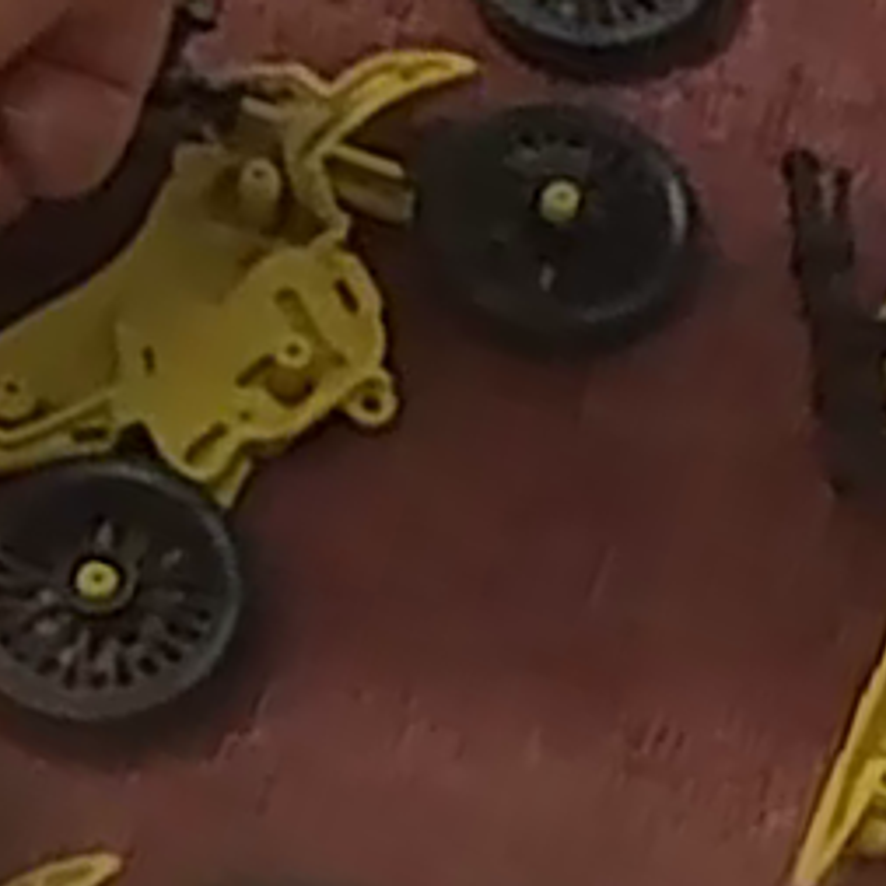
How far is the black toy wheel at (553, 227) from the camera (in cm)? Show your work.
Edge pixels: (414, 222), (696, 222)
True span ~ 3.8 cm
Apparent span = 696 - 414 = 282 px
Focal length ~ 2510 px
Distance from the camera = focal length * true span / apparent span = 2510 * 3.8 / 282 = 33.8 cm
